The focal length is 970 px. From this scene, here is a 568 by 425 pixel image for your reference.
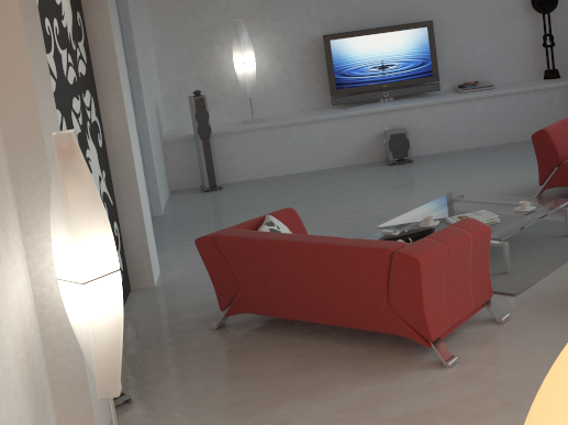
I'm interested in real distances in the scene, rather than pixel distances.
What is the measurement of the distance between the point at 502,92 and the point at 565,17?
1435mm

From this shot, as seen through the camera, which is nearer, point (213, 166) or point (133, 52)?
point (133, 52)

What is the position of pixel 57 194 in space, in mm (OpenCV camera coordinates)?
(-1098, -89, 4789)

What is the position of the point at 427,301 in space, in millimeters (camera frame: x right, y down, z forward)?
(847, 521, 5759)

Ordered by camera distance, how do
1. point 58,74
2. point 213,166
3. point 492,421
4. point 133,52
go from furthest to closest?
point 213,166, point 133,52, point 58,74, point 492,421

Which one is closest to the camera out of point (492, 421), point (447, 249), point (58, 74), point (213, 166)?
point (492, 421)

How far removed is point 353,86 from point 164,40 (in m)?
2.39

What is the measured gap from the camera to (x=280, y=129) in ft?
38.0

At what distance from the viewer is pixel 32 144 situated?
5.01 metres

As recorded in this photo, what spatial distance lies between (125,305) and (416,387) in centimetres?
296

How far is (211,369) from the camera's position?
629 cm

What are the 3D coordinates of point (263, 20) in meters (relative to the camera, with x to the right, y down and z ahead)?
(-0.26, -2.36, 11.86)

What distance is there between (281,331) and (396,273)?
1.30 meters

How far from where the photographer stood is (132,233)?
8.03 metres

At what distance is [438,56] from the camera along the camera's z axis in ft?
39.4

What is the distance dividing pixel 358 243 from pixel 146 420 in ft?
5.24

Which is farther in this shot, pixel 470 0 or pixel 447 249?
pixel 470 0

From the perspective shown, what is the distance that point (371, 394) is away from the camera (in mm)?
5588

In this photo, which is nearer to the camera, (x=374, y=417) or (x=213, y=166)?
(x=374, y=417)

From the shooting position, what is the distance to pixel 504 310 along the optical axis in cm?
652

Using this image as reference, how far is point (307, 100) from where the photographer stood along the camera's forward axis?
12.1 m

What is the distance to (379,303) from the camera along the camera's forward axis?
5927mm

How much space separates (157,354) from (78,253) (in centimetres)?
206
